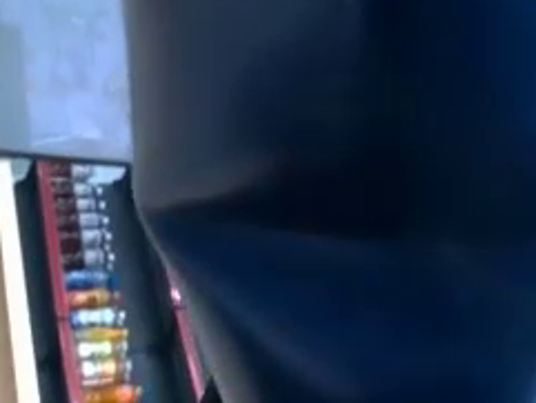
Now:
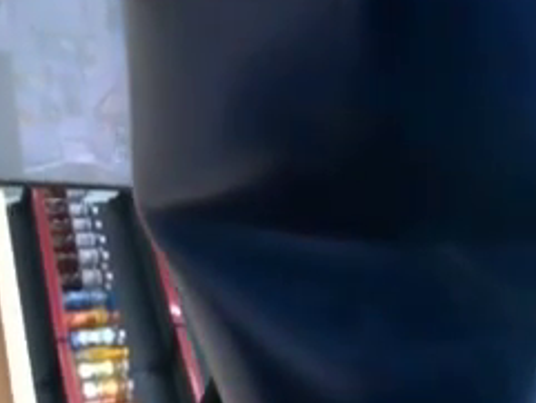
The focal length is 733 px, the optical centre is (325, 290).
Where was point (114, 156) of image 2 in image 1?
[121, 134]
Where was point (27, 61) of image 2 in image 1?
[38, 35]
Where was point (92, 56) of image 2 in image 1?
[102, 33]
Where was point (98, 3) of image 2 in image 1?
out of view
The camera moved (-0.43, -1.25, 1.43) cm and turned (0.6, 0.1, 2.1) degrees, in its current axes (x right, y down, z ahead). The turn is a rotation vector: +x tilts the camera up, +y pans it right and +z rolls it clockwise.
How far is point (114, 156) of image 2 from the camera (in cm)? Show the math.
Same point in image 1: (121, 134)
Lens distortion: small
With the camera's turn undone = (121, 134) rotated by (-0.6, -0.1, -2.1) degrees = (115, 150)
Disparity in y = 150 − 156 = -6 px, too small to triangulate
Estimated depth ≈ 92.3 cm
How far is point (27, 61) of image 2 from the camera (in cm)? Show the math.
Same point in image 1: (38, 35)
Lens distortion: small
With the camera's turn undone = (38, 35) rotated by (-0.6, -0.1, -2.1) degrees = (29, 54)
Disparity in y = 54 − 61 = -7 px, too small to triangulate
Estimated depth ≈ 91.5 cm
